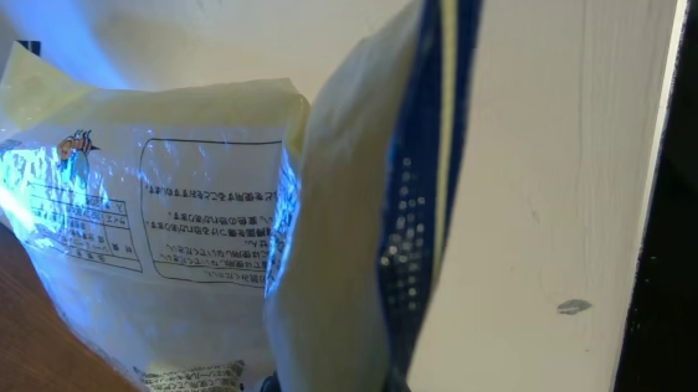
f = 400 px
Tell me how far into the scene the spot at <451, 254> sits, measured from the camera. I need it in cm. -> 24.4 centimeters
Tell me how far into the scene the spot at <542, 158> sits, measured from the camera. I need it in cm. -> 18.9 centimeters
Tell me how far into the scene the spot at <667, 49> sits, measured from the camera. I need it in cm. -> 15.1 centimeters
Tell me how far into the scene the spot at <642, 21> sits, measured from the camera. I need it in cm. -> 14.5 centimeters
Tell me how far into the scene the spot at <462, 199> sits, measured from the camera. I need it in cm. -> 21.2 centimeters
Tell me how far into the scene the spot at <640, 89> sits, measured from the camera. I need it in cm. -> 16.2 centimeters
